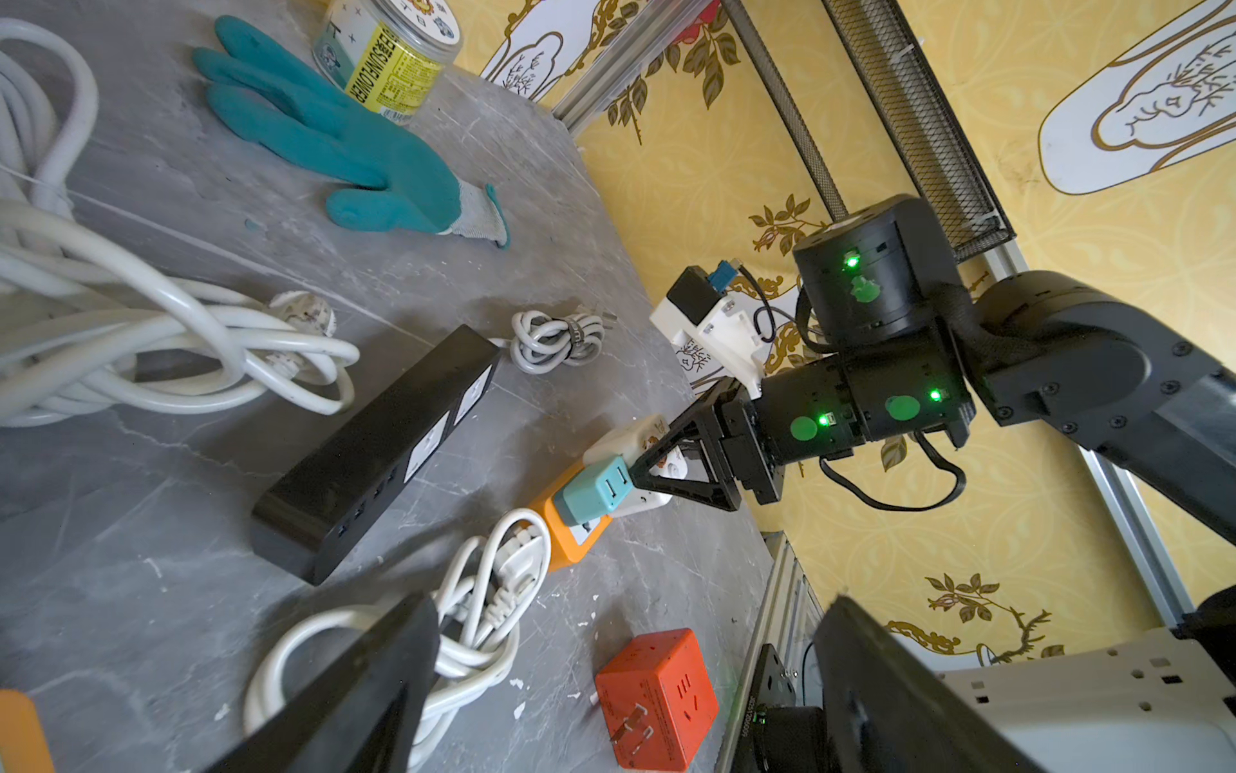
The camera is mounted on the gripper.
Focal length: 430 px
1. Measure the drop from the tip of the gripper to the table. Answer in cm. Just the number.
19.6
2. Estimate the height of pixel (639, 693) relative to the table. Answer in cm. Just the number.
3.8
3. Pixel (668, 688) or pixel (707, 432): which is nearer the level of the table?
pixel (668, 688)
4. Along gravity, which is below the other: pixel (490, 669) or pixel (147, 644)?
pixel (147, 644)
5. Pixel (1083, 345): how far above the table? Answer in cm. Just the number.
32.2
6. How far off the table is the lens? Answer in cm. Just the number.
26.5
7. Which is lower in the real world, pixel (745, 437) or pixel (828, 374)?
pixel (745, 437)
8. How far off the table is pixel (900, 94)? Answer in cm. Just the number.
37.8
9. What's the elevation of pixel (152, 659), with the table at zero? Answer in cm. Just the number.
0.0
